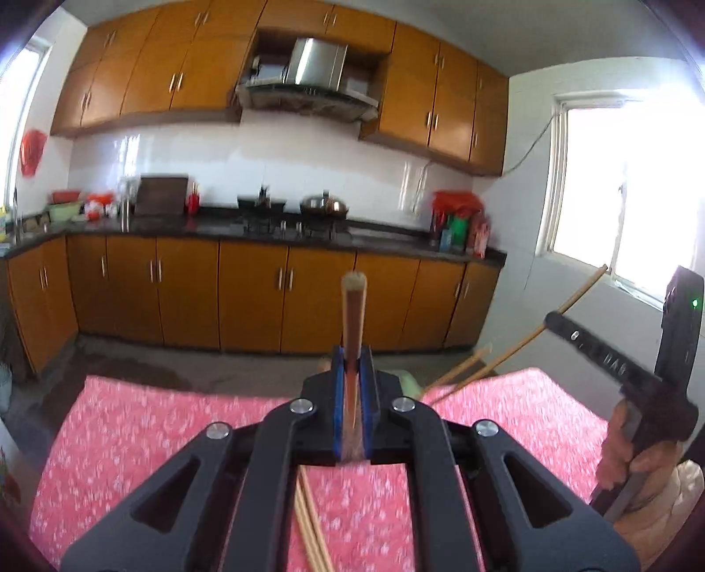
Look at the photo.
> Is the surface at (x=204, y=229) more than 2 meters from where the picture was taken?
No
> Need to know how much deeper the surface at (x=503, y=416) is than the surface at (x=215, y=398). [m] Digits only.
0.08
> Estimate the distance from the camera to the surface at (x=242, y=251). [m] Digits only.
1.37
> Depth reading at the surface at (x=527, y=109) in m? Digits only.
1.48
> Need depth of the surface at (x=471, y=294) from the camera. [m] Digits only.
1.89
> Measure how far the surface at (x=503, y=416) and the surface at (x=527, y=109) are from each other. [m] Digits only.
2.26
